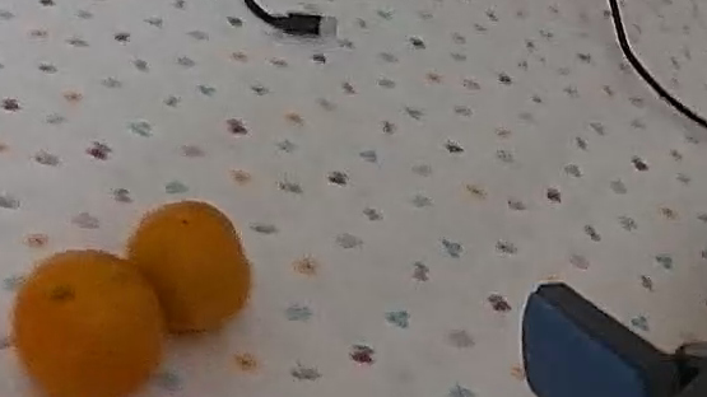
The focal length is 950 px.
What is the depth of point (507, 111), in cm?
40.7
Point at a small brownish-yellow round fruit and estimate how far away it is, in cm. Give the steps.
Position in the image: (187, 252)
Edges: (161, 207), (226, 321)
Size in pixels = sqrt((226 - 161)^2 + (321 - 207)^2) = 131 px
Physical size: about 3.8 cm
Depth = focal length * physical size / size in pixels = 950 * 3.8 / 131 = 27.6 cm
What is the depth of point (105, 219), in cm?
31.5
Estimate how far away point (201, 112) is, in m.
0.377
